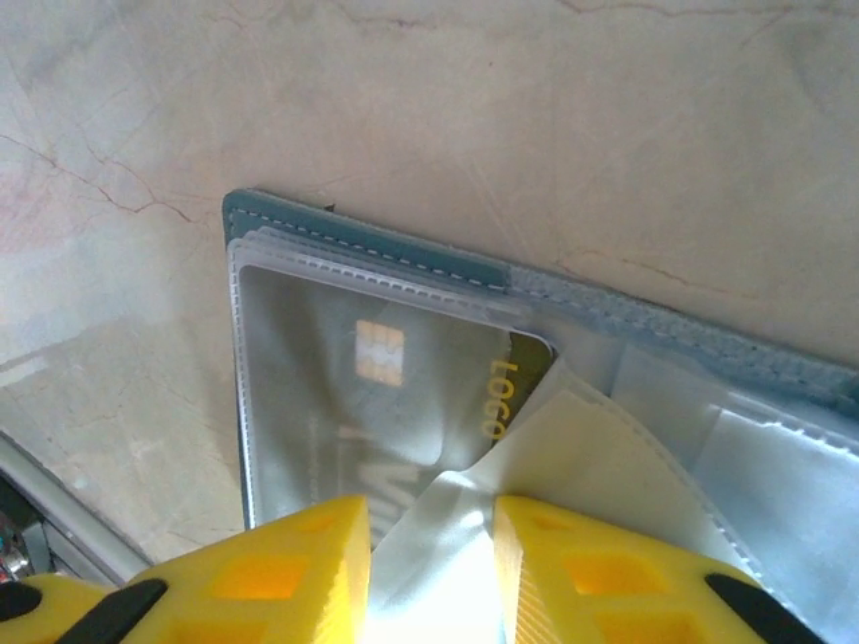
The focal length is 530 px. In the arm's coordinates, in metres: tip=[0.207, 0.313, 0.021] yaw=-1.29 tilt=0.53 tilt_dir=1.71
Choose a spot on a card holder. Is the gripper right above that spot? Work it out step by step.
Card holder: at (756, 416)
Spot straight below the gripper: (436, 516)
Gap right in the image: about 0.043 m
Gap up in the image: about 0.032 m
Image right, in the arm's axes = (cos(yaw), sin(yaw)) = (cos(-1.29), sin(-1.29)) = (0.277, -0.961)
Image up, in the arm's axes = (-sin(yaw), cos(yaw)) = (0.961, 0.277)
Move = gap right * image right + gap up * image up = 0.043 * (0.277, -0.961) + 0.032 * (0.961, 0.277) = (0.043, -0.032) m
Goal = tip + move = (0.207, 0.313) + (0.043, -0.032) = (0.250, 0.281) m
Distance to move = sqrt(0.043^2 + (-0.032)^2) = 0.054 m
Lined up (within 0.02 m)? 0.054 >= 0.02, so no
